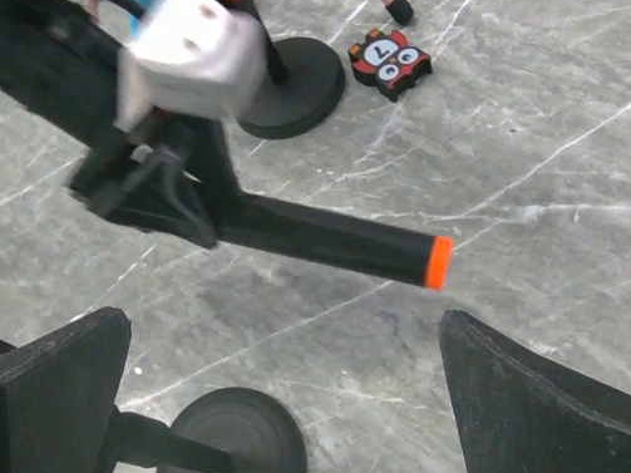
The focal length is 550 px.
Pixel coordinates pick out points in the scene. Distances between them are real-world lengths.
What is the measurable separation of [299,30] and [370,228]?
1.090ft

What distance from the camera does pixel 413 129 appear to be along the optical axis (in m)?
0.474

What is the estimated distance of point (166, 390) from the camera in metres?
0.423

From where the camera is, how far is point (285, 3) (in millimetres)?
598

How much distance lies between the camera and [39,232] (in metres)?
0.541

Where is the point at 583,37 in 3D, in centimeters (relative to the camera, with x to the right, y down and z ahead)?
(22.7, -16.9, 47.0)

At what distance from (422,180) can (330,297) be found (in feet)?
0.403

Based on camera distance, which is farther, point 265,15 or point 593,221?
point 265,15

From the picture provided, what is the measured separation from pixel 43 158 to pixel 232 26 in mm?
457

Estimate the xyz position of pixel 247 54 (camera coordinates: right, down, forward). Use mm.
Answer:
(-29, -76, 229)

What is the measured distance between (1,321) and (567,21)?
0.581 metres

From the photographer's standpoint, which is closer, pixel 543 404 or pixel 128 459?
pixel 543 404

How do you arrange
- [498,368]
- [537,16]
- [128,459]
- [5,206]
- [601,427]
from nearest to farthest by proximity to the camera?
[601,427] → [498,368] → [128,459] → [537,16] → [5,206]

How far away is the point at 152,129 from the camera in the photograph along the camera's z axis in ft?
0.857

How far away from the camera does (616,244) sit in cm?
38.2

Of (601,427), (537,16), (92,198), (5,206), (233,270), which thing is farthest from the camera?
(5,206)

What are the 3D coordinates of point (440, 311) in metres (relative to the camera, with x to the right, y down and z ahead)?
(0.090, 0.054, 0.394)

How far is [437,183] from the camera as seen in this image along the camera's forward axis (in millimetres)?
443

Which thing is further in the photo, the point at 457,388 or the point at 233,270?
the point at 233,270

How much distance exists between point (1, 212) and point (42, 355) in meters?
0.551

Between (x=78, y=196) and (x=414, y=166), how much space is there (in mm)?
265

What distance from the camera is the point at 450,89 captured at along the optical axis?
1.585 ft

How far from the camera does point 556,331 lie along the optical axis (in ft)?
1.200
